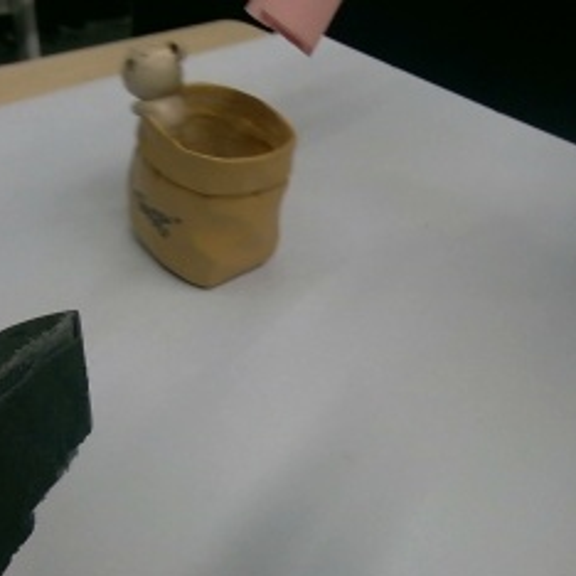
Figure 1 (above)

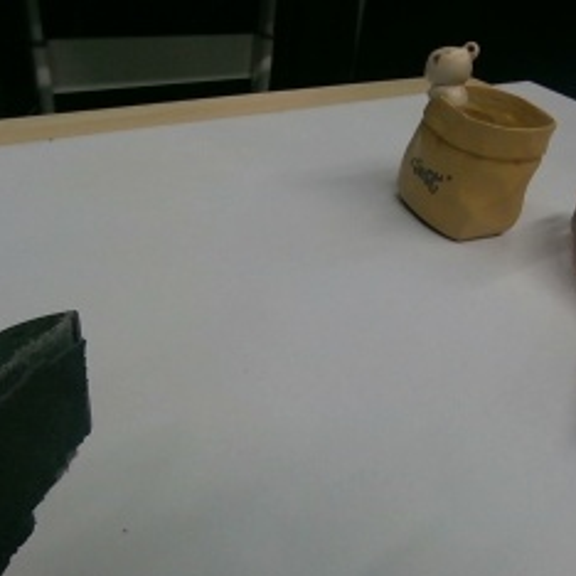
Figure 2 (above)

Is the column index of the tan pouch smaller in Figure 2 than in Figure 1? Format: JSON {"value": "no"}
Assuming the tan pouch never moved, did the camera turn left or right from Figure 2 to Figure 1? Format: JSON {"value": "right"}
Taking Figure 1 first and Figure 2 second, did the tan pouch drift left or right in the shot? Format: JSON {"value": "right"}
